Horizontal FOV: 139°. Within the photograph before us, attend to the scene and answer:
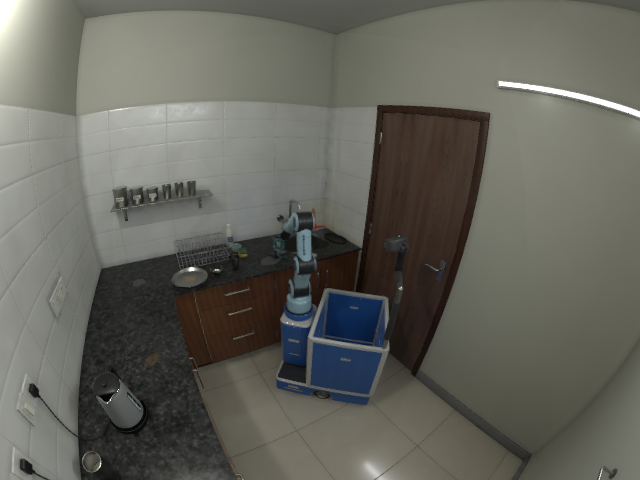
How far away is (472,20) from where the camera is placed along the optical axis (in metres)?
0.993

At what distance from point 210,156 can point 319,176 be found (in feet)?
3.474

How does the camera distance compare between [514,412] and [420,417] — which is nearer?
[514,412]

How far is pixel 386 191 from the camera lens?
1.944m

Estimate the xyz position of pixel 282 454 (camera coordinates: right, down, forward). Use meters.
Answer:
(-0.243, 1.388, 1.301)

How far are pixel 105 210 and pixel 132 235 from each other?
0.302m

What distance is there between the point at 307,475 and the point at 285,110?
106.67 inches

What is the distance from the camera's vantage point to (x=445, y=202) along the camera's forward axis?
1532 millimetres

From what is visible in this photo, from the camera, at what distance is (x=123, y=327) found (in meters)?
1.129

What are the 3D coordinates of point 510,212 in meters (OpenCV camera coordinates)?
(1.037, -0.150, 1.173)

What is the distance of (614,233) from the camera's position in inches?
26.54

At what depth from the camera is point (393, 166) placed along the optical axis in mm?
1835

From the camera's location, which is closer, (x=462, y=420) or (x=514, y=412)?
(x=514, y=412)

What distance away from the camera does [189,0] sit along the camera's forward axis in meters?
1.109

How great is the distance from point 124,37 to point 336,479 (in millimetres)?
3262

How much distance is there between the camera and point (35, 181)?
2.155 feet

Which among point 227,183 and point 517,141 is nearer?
point 517,141

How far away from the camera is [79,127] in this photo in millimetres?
1177

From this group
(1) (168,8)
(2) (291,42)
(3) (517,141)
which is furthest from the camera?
(2) (291,42)

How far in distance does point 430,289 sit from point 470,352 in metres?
0.546

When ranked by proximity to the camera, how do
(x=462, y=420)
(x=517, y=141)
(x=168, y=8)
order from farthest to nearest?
(x=462, y=420)
(x=168, y=8)
(x=517, y=141)

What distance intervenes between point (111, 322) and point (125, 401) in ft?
2.414

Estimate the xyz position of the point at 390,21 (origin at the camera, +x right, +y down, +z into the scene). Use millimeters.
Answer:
(534, -1654, 1467)
